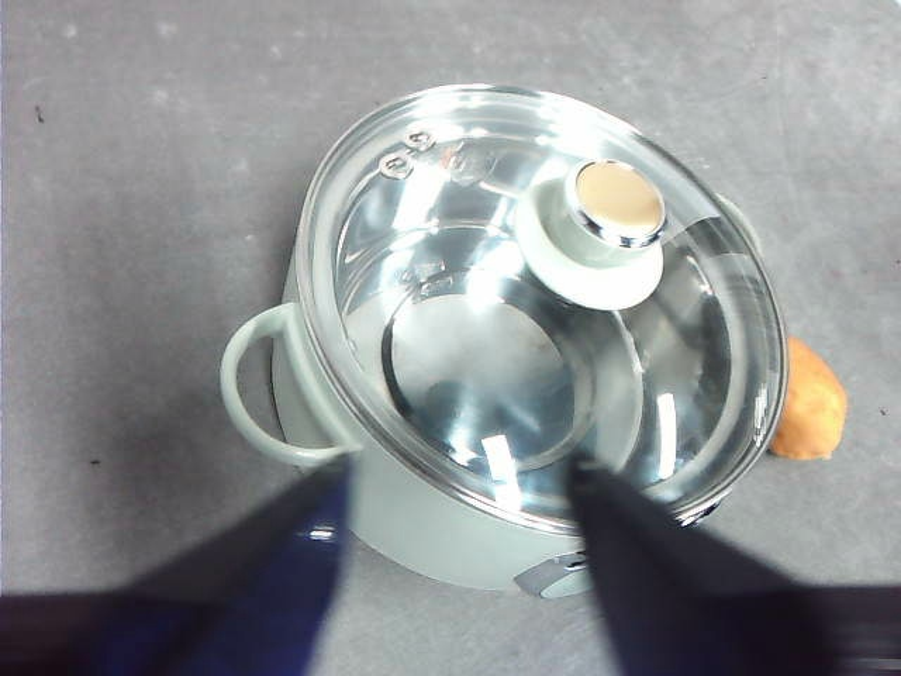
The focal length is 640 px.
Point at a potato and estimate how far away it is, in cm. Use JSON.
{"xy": [808, 433], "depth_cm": 43.1}
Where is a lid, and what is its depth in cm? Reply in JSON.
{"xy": [486, 376], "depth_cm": 39.4}
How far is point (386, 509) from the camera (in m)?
0.280
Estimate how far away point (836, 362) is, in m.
0.519
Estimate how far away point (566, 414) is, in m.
0.394
